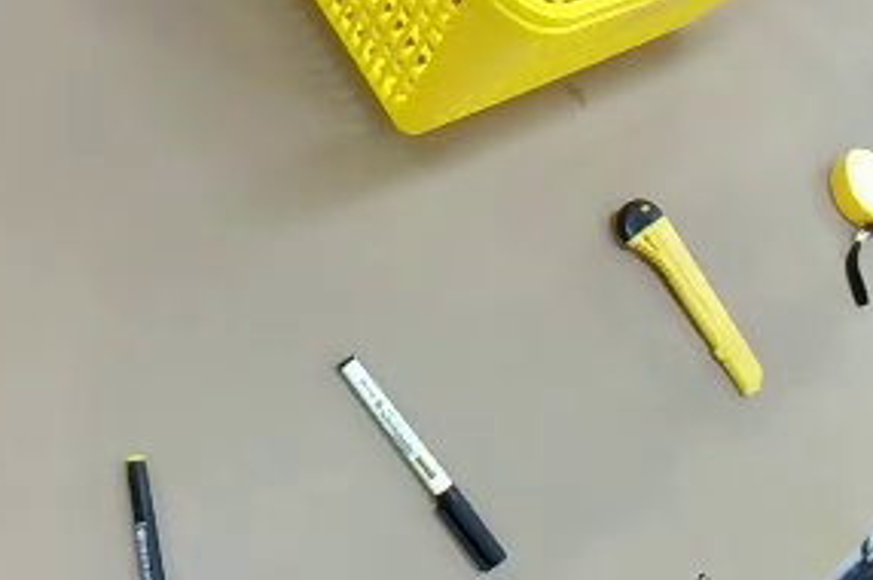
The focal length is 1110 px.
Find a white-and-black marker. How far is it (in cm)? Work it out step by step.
Location: (453, 505)
Edge pixels: (348, 358), (496, 567)
Size in pixels = √((496 − 348)² + (567 − 358)²) = 256 px
Real size ≈ 13.8 cm
Depth = focal length × real size / size in pixels = 1110 × 13.8 / 256 = 59.8 cm
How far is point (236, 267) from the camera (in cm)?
59.6
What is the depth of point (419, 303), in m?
0.621
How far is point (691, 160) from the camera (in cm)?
71.9
